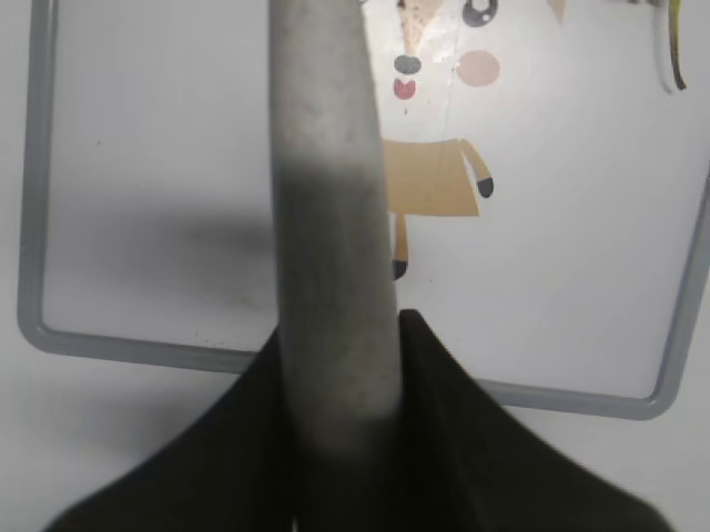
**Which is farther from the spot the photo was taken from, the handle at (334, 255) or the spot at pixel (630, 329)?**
the spot at pixel (630, 329)

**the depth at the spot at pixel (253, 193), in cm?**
17.4 centimeters

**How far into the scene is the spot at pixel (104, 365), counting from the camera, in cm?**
18.9 centimeters

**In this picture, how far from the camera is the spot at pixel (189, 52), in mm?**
166 millimeters

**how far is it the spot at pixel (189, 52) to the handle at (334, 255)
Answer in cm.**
11.2 centimeters

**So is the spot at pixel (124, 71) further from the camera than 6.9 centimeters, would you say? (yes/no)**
yes

